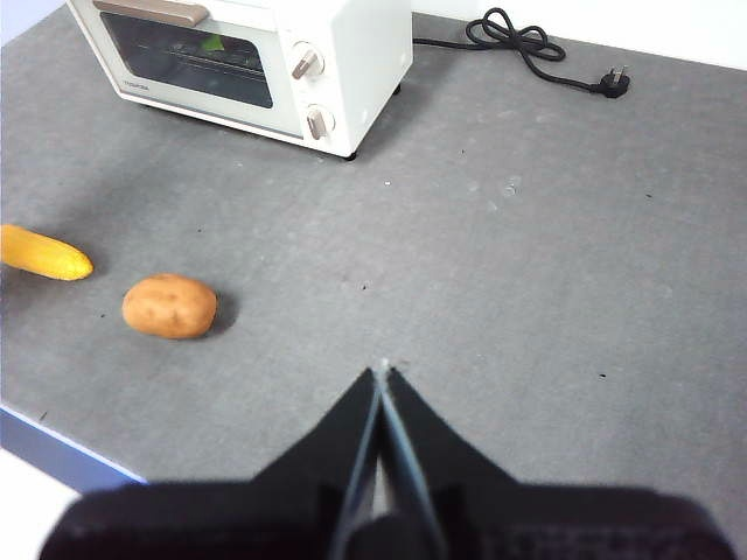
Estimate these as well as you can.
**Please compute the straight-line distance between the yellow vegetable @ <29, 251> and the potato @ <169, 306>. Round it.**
20 centimeters

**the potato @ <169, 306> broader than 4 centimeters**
yes

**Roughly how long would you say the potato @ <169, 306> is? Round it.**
9 centimeters

